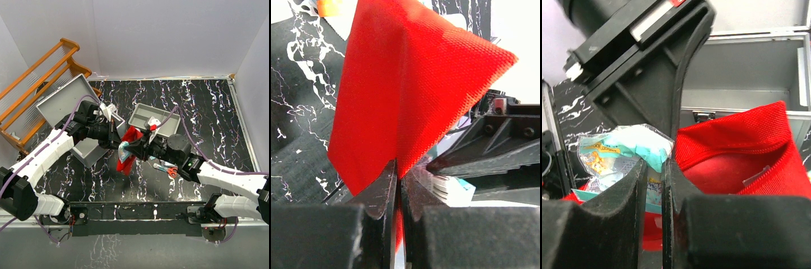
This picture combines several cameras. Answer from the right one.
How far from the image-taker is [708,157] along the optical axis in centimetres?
16.8

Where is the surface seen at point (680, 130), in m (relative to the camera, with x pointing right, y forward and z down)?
(0.002, 0.166, -0.003)

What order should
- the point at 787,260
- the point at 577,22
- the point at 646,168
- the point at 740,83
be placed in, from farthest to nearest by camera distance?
the point at 740,83, the point at 577,22, the point at 646,168, the point at 787,260

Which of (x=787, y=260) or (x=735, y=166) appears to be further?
(x=735, y=166)

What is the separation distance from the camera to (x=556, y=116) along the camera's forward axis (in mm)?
535

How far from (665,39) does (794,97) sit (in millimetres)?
280

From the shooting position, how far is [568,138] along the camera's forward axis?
0.48 m

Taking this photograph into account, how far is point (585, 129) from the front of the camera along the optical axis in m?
0.48

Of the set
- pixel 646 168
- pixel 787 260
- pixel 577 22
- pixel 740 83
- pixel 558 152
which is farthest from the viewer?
pixel 558 152

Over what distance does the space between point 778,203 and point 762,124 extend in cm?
11.7

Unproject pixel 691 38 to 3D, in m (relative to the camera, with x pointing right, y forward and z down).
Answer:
(0.009, 0.139, -0.059)

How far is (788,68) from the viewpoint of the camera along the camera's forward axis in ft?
1.23

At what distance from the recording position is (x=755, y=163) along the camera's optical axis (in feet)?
0.53

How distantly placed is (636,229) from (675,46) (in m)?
0.12

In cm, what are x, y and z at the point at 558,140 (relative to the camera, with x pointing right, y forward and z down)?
(-26.0, 48.2, 1.4)

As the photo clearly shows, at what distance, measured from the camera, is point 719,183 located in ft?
0.57

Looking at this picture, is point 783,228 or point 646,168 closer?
point 783,228

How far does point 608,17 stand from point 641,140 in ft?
0.26

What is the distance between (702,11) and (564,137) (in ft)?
1.45

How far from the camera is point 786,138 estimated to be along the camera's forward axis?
0.14m

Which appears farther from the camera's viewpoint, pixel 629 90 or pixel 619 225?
pixel 629 90

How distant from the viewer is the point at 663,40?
0.14 m

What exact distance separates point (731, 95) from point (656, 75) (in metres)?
0.32
